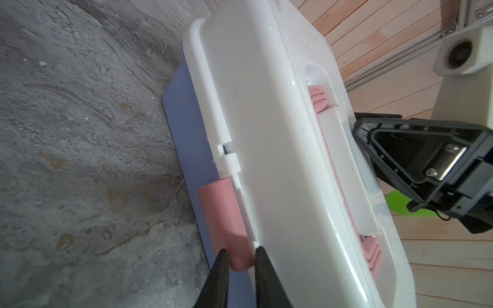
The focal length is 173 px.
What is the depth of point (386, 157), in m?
0.151
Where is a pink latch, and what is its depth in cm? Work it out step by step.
Position in the image: (226, 221)
Endpoints: (209, 232), (243, 222)
Size in the image = sqrt((243 - 209)^2 + (232 - 222)^2) = 35 px
Actual size: about 2.2 cm
Depth = focal length * actual size / size in the image = 173 * 2.2 / 35 = 10.9 cm
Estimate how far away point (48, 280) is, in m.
0.099
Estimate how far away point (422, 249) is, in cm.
53.0
